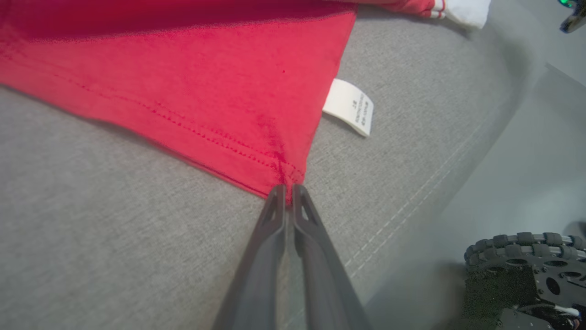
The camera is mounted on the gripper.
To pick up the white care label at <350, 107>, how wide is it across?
29 millimeters
